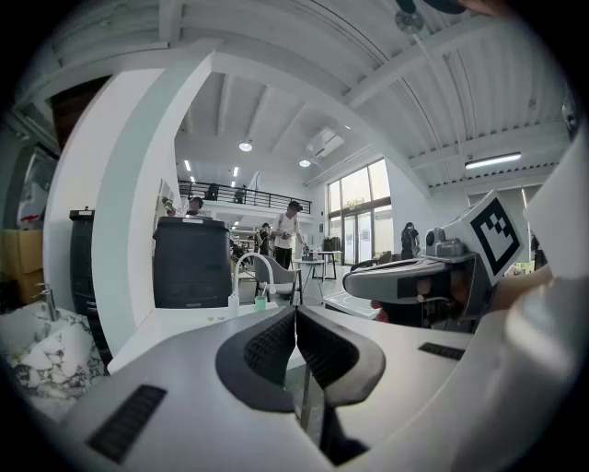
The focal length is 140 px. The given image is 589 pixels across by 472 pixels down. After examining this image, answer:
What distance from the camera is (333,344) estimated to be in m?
0.07

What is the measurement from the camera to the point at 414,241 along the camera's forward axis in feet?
8.80

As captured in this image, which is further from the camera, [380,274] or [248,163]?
[248,163]

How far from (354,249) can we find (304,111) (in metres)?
5.38

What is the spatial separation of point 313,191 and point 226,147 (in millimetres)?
4789

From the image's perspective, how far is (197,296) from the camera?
78.0 centimetres

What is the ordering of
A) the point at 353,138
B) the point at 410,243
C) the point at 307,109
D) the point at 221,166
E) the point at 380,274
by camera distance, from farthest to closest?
the point at 221,166 → the point at 353,138 → the point at 307,109 → the point at 410,243 → the point at 380,274

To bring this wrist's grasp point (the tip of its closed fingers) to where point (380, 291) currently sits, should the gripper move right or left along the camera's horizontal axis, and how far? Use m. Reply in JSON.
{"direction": "right", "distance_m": 0.076}

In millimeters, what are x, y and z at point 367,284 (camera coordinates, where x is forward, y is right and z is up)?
(125, 75, -47)

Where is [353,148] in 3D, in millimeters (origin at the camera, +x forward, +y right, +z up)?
(4445, 2294, 3320)

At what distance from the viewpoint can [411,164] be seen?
199.5cm

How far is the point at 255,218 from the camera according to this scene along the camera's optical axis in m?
6.24

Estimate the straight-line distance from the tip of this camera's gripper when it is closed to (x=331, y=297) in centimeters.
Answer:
101.0

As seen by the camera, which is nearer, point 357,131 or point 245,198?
point 357,131

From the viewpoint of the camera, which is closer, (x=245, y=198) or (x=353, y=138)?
(x=353, y=138)

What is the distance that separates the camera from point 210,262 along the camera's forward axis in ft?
2.81

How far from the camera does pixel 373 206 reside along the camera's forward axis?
4710 millimetres

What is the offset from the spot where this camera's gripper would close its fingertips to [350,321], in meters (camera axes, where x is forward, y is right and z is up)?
(-0.034, 0.028, 0.001)

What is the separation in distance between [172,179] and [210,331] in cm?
343.7

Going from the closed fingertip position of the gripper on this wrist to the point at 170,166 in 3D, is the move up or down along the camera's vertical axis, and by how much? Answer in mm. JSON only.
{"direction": "up", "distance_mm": 1458}

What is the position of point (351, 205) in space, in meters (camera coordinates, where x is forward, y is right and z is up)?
(5.658, 2.527, 1.399)

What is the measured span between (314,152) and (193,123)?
467.7cm

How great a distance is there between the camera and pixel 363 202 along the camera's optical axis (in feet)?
16.80

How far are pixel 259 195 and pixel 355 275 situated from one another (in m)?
6.65

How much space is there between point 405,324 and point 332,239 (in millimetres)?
6136

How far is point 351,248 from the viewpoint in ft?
18.35

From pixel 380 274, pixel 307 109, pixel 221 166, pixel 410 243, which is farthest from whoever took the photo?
pixel 221 166
